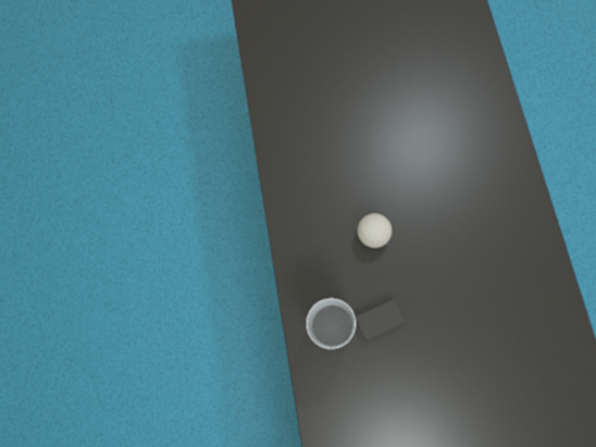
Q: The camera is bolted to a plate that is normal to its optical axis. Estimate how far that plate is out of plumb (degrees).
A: 74°.
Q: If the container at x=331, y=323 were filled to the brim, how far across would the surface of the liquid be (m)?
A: 0.078 m.
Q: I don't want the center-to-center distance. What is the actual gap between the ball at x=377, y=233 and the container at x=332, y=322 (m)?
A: 0.127 m.
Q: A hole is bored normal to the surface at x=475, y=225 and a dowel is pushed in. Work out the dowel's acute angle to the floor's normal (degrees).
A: 0°.
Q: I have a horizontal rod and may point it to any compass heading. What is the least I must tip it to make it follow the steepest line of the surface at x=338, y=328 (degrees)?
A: 0°.
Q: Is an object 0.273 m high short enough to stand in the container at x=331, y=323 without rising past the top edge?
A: No.
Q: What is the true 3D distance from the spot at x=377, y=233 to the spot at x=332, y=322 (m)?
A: 0.195 m.
